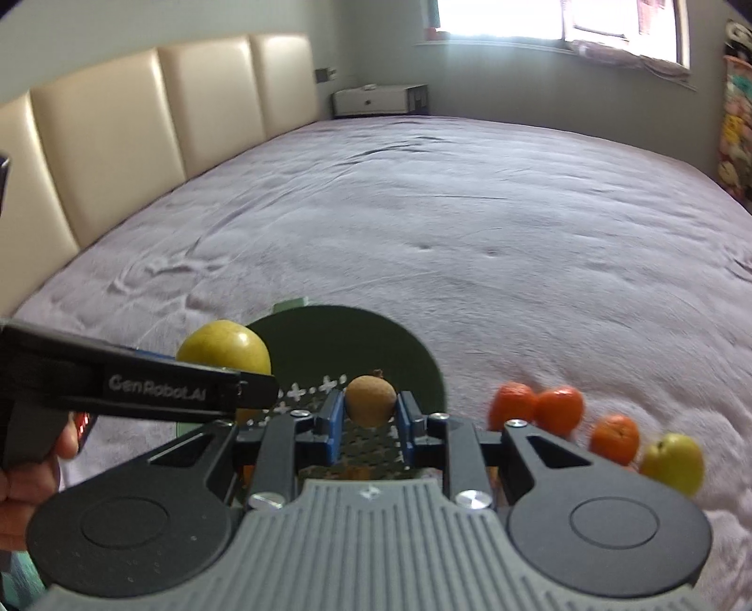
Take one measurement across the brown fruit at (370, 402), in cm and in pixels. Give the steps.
Real span ≈ 2.1 cm
Opposite edges: (370, 375), (370, 427)
Span in the image = 427 − 375 = 52 px
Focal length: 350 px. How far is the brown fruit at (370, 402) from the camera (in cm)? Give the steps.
Depth = focal length × real span / span in the image = 350 × 2.1 / 52 = 14.1 cm
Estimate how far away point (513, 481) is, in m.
0.073
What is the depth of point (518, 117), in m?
1.772
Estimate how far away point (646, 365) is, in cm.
29.0
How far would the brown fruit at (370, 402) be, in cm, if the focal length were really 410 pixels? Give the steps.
Depth = focal length × real span / span in the image = 410 × 2.1 / 52 = 16.6 cm
